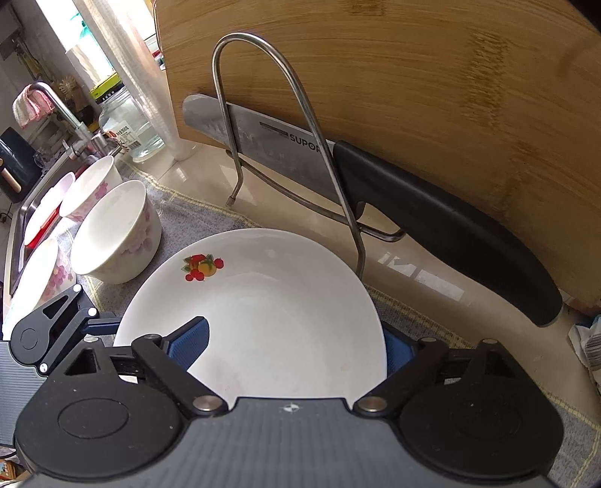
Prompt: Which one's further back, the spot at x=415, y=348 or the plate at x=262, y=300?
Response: plate at x=262, y=300

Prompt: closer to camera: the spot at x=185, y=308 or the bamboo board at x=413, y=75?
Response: bamboo board at x=413, y=75

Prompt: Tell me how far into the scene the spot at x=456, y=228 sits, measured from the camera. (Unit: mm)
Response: 97

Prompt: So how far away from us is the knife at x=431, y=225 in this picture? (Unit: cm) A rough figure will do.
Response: 11

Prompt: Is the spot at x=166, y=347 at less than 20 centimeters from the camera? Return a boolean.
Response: True

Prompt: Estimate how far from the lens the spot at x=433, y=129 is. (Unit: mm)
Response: 99

